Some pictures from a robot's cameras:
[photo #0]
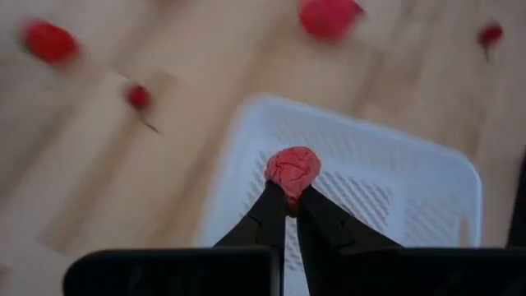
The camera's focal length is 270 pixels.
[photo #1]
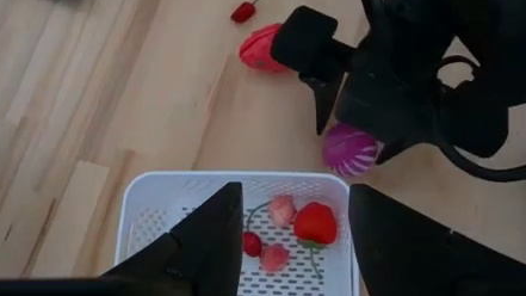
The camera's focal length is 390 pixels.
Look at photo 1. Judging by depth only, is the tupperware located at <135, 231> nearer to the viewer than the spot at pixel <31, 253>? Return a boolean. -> True
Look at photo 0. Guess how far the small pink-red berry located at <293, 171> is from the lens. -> 10.3 centimeters
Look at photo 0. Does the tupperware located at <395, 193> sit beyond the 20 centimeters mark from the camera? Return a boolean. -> True
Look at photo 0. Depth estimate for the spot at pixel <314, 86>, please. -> 30.1 centimeters
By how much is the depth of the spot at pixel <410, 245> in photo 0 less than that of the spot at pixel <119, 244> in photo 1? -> 8.1 centimeters
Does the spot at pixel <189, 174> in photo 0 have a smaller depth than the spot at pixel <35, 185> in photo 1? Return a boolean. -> True
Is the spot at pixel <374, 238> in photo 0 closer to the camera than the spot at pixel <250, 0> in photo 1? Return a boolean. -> True
